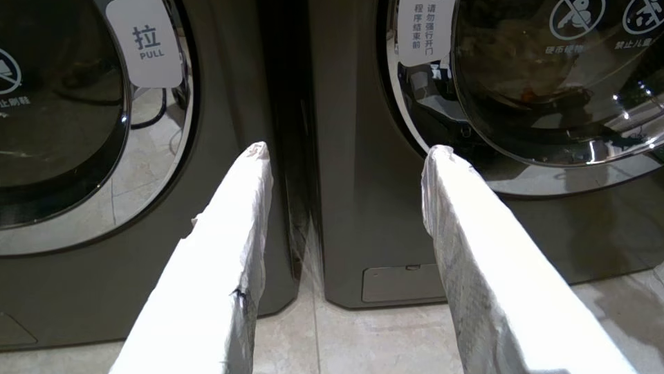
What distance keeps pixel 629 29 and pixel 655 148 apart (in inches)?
7.60

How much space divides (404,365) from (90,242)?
54.7 centimetres

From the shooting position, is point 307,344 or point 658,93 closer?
point 658,93

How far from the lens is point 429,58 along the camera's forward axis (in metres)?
0.464

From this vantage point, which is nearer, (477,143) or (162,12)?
(162,12)

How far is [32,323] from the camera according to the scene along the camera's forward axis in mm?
720

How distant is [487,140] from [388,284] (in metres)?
0.337

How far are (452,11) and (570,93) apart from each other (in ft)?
0.669

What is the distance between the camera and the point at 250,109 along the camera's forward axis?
509 mm

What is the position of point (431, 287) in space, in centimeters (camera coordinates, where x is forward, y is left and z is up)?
(80.2, -17.6, -17.8)

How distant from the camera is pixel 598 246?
78.1 cm

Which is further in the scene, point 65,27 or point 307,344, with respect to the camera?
point 307,344

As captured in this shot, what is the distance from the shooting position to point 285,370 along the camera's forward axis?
780 mm

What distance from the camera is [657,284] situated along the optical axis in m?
0.877

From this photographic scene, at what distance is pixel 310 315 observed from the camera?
85.2cm

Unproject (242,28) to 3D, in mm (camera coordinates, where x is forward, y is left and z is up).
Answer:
(444, 90, 159)

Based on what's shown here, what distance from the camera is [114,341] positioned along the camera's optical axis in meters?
0.801
